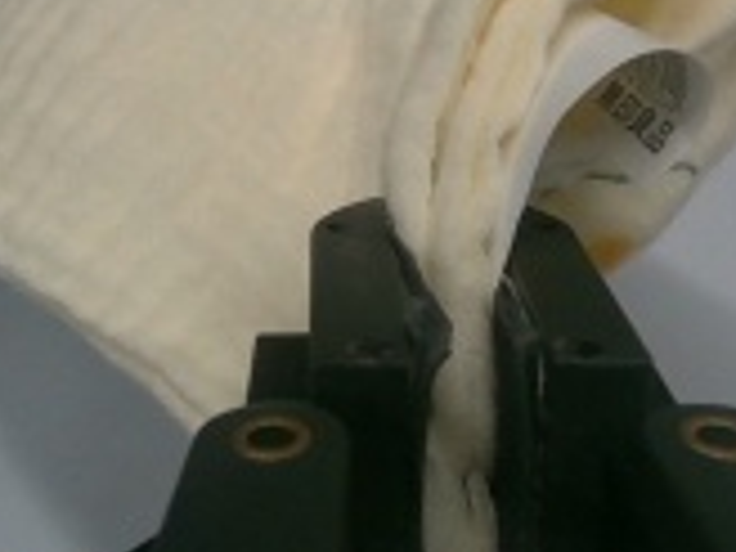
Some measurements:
From where this photo was taken, how far away is the surface at (670,540) (millimeters)? 65 mm
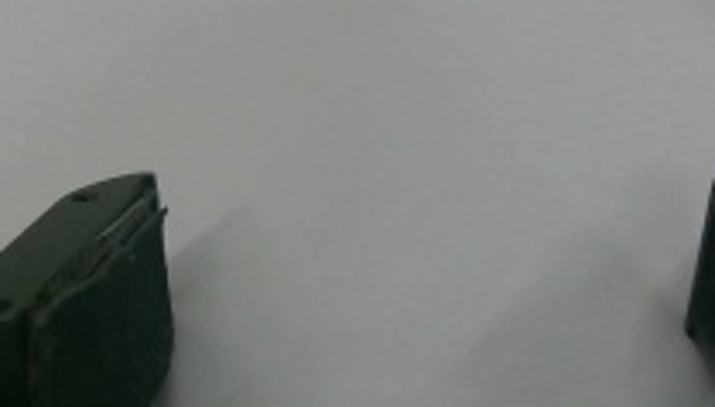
From where this photo was taken, how far away is the surface at (446,388) (millimeters)? 102 mm
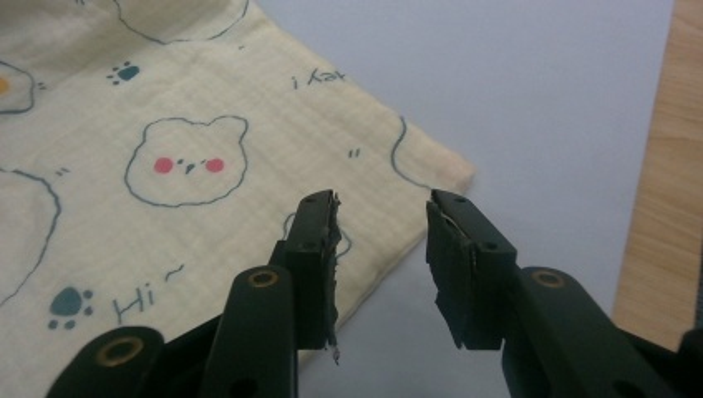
From where this photo was taken, how far away is the surface at (683,211) (millimeters)? 173 mm
